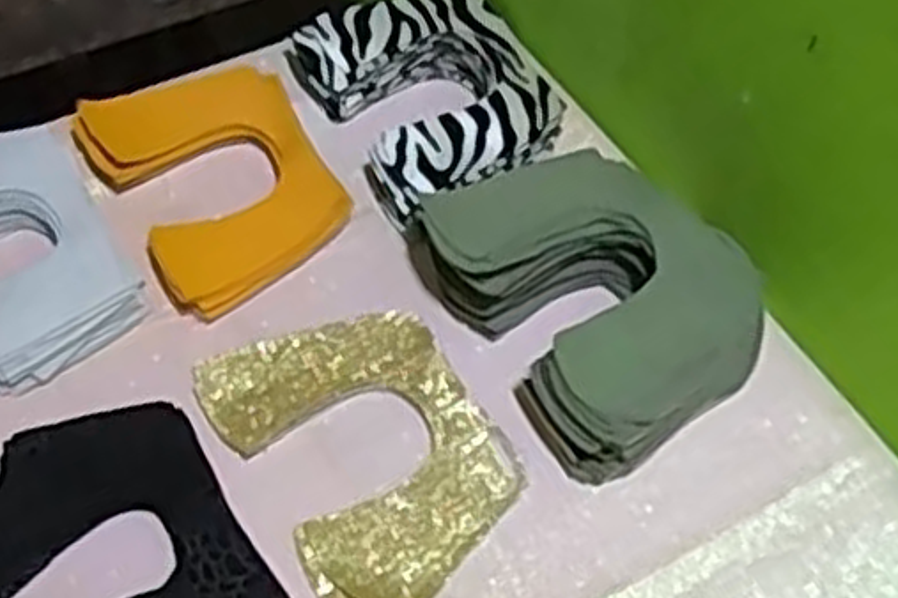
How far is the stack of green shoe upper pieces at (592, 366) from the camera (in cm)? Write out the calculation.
Endpoints: (437, 193), (639, 465)
Physical size ≈ 19.2 cm
Apparent size = sqrt((639 - 437)^2 + (465 - 193)^2) = 339 px
Focal length ≈ 1180 px
Distance from the camera = focal length * physical size / apparent size = 1180 * 19.2 / 339 = 66.8 cm
